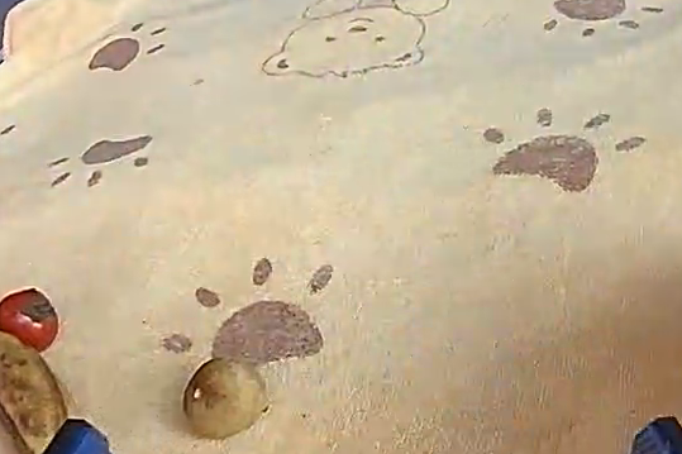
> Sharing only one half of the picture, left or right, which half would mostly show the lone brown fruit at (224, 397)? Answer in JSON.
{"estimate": "left"}
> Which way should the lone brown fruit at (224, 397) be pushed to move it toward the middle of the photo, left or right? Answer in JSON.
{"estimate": "right"}
